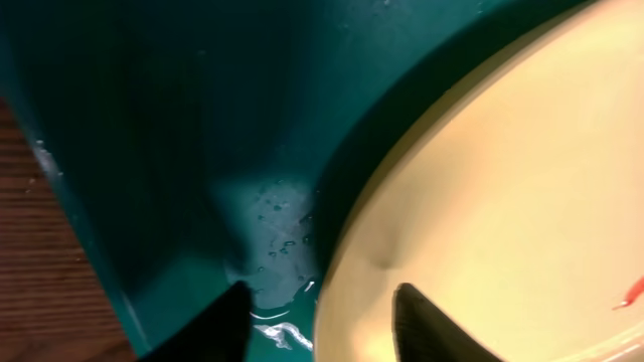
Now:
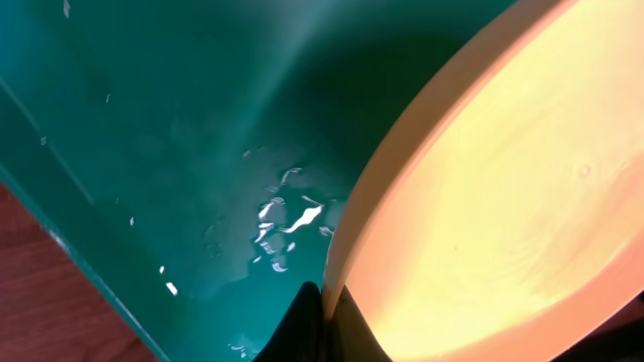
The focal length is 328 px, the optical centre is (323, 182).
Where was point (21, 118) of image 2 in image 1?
out of view
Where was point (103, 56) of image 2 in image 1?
out of view
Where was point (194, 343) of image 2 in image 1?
out of view
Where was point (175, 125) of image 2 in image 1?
out of view
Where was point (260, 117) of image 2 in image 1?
out of view
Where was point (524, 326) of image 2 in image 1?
out of view
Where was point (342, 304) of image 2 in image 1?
on the gripper
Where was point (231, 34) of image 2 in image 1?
out of view
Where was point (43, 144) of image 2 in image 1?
out of view
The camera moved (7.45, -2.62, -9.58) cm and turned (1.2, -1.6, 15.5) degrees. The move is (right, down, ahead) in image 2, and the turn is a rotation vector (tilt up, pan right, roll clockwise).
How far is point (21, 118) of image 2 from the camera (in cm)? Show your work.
Match in image 1: out of view, so can't triangulate
Depth ≈ 14.4 cm
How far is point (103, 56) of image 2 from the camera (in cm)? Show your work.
Match in image 1: out of view, so can't triangulate
Depth ≈ 14.2 cm
